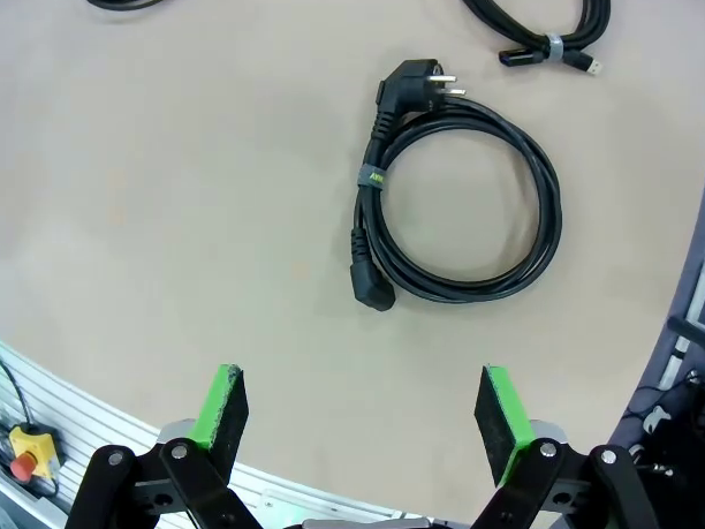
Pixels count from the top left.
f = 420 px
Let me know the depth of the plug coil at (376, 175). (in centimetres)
27.5
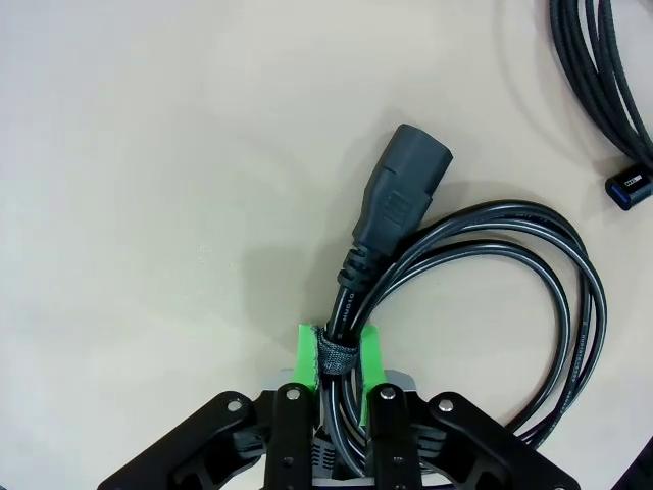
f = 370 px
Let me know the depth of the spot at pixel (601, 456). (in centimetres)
21.1
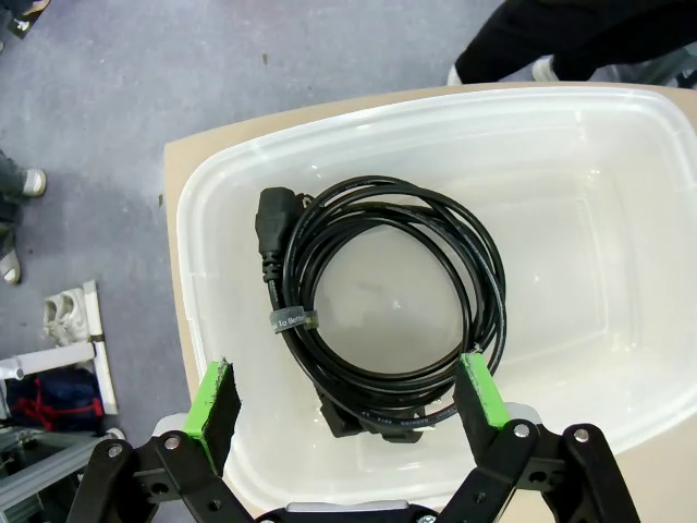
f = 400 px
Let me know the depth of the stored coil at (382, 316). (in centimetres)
29.3
